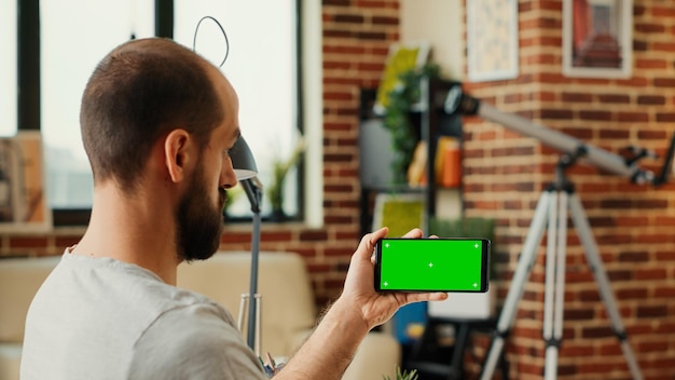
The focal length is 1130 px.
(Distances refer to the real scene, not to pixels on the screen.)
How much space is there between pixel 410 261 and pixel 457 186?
3605mm

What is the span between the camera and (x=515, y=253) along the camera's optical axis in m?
4.83

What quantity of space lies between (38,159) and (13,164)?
0.11m

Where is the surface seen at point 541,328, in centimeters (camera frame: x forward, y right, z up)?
(471, 85, -58)

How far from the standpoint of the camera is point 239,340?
4.05 feet

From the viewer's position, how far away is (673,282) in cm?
501

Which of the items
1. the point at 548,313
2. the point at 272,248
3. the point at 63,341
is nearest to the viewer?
the point at 63,341

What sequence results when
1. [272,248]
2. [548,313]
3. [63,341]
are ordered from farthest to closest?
[272,248] → [548,313] → [63,341]

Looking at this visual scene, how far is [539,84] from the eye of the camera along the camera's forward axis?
470cm

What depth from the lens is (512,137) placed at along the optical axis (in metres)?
4.87

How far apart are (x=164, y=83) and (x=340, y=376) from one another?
0.44m

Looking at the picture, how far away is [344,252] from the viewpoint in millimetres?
5656

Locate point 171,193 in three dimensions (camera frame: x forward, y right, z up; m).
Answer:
(1.33, -0.19, 0.00)

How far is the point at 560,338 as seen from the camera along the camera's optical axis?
438 cm

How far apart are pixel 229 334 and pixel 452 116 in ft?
13.4

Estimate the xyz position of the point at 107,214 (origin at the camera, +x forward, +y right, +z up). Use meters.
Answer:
(1.32, -0.27, -0.03)

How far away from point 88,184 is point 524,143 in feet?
6.58

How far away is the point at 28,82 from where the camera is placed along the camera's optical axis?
512cm

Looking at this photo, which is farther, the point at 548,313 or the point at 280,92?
the point at 280,92

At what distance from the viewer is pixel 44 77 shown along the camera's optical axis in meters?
5.16

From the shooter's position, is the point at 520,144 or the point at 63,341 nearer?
the point at 63,341

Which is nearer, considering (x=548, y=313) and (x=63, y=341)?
(x=63, y=341)

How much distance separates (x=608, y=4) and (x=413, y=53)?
1018 mm
